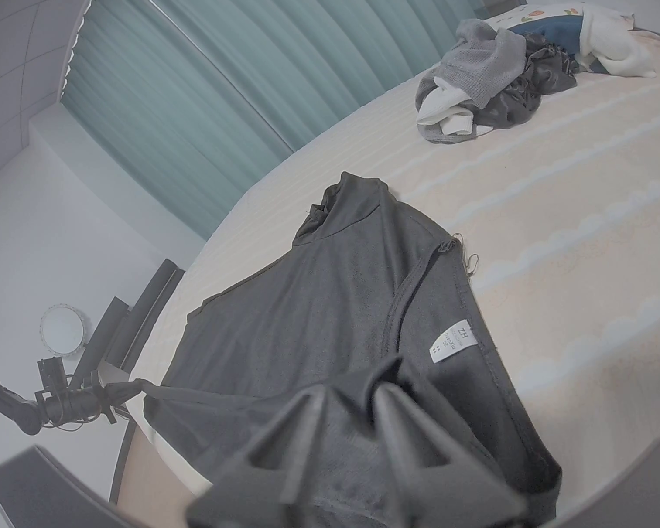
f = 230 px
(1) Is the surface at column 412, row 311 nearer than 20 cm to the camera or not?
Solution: yep
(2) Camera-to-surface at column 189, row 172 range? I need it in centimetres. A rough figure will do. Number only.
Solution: 184
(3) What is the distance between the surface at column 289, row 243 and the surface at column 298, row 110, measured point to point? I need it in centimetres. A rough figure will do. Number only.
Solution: 136
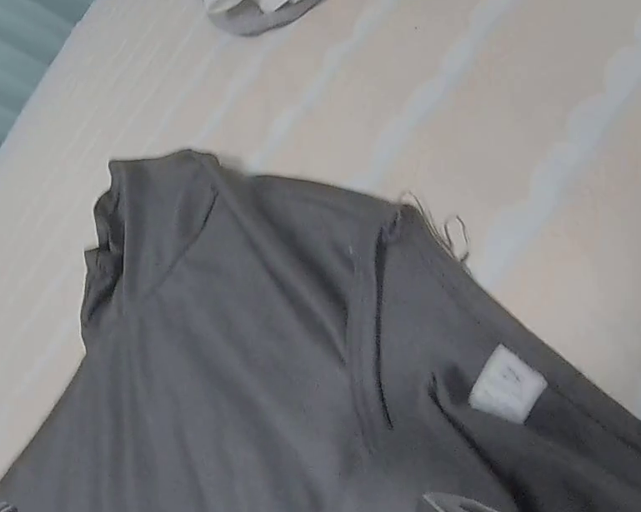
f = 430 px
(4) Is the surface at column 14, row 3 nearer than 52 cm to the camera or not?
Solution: nope
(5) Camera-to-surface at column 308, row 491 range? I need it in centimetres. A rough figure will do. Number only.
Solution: 16
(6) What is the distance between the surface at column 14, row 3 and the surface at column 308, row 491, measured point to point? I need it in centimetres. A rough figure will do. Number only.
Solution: 153
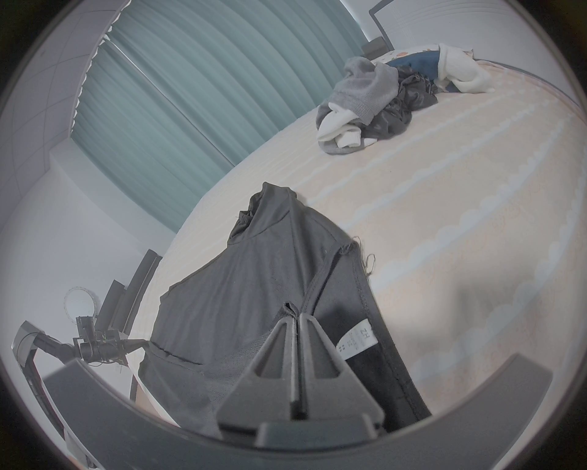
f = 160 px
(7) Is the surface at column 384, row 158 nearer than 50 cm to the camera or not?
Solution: yep
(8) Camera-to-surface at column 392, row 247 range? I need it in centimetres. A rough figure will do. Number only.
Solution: 13
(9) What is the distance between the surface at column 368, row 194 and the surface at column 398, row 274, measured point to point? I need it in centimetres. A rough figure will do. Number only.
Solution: 11
